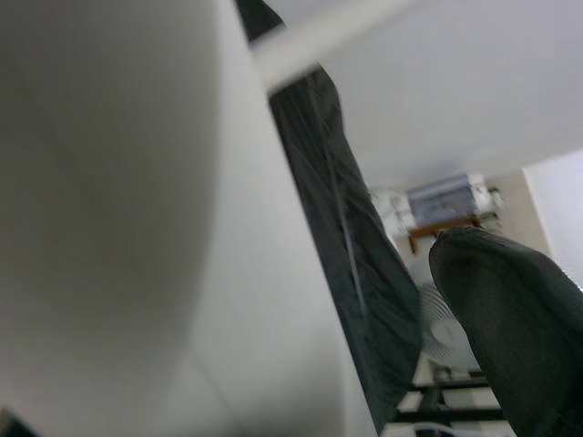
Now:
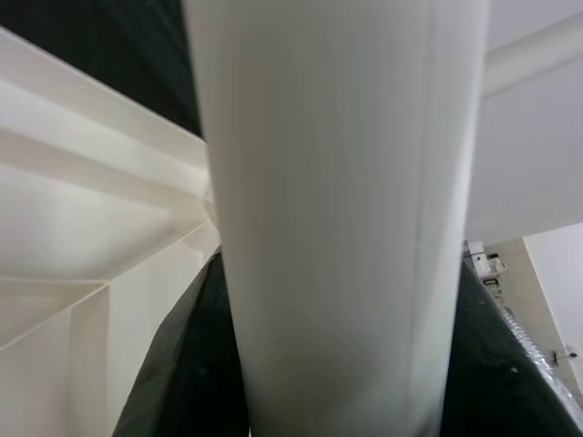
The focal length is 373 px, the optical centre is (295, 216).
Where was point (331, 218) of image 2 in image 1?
out of view
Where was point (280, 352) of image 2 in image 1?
out of view
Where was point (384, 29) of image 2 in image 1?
out of view
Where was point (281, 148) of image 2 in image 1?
out of view
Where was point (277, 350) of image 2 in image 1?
out of view
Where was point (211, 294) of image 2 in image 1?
on the gripper
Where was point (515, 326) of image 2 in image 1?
on the gripper
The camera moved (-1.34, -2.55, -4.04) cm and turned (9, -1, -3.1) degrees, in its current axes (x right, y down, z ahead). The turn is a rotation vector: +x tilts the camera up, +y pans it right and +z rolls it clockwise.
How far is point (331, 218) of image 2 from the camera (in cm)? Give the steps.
In image 1: out of view, so can't triangulate
Depth by eye: about 5.7 cm
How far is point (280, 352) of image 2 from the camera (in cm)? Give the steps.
In image 1: out of view, so can't triangulate
Depth by eye: about 5.6 cm
